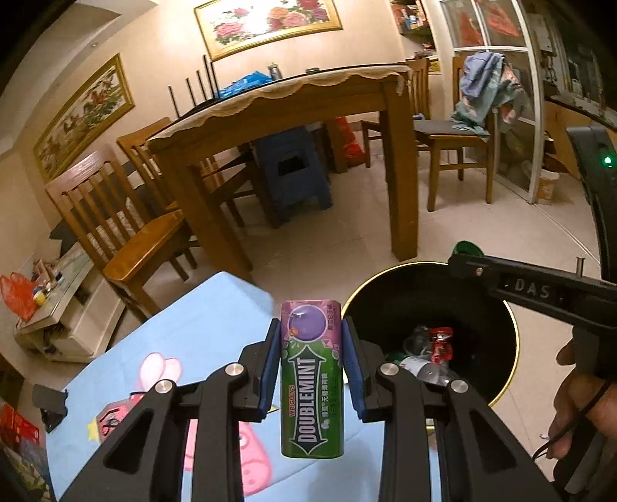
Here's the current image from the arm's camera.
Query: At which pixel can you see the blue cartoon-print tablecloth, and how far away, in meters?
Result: (200, 328), 0.309 m
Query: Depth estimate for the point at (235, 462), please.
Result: About 0.043 m from the camera.
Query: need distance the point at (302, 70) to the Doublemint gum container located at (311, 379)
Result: I'd say 2.307 m.
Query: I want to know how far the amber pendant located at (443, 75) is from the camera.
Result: I can't tell, because I don't see any amber pendant.
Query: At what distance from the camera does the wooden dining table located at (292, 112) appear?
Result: Maybe 0.565 m.
